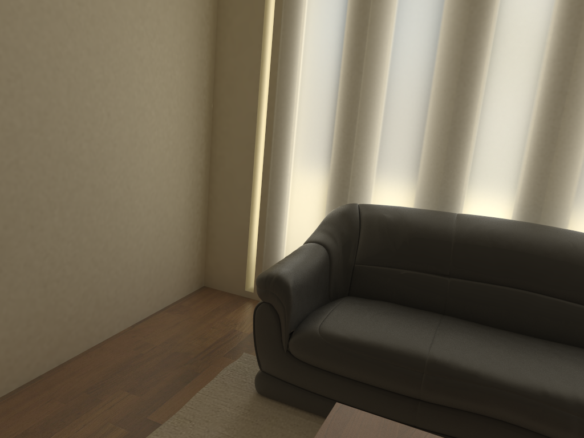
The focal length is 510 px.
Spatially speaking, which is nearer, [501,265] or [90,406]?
[90,406]

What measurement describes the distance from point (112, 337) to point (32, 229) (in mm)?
904

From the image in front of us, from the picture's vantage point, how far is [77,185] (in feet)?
8.25

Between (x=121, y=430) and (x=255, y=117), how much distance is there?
6.71 feet

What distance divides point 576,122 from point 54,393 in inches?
115

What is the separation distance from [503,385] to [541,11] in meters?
1.86

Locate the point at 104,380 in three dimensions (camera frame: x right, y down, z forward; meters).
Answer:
(-0.94, 0.81, 2.52)

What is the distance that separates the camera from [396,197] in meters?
3.07

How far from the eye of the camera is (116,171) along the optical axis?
108 inches

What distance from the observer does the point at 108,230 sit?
9.08ft

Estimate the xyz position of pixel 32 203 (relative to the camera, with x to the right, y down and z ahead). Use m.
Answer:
(-1.18, -0.07, 2.30)

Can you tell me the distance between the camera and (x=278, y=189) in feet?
11.1

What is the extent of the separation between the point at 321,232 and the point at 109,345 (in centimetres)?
136

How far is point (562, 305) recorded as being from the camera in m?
2.40

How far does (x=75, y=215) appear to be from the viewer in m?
2.54

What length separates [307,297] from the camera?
2481 mm

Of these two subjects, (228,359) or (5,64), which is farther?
(228,359)

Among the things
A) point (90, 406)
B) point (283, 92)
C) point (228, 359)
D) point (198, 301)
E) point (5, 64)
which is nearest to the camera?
point (5, 64)

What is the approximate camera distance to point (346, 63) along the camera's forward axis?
304cm

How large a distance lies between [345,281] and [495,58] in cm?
145

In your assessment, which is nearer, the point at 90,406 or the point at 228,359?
the point at 90,406

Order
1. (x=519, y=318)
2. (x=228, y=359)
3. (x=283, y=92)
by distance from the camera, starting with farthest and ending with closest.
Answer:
(x=283, y=92), (x=228, y=359), (x=519, y=318)

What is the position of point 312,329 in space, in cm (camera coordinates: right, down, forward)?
(10, 51, 233)
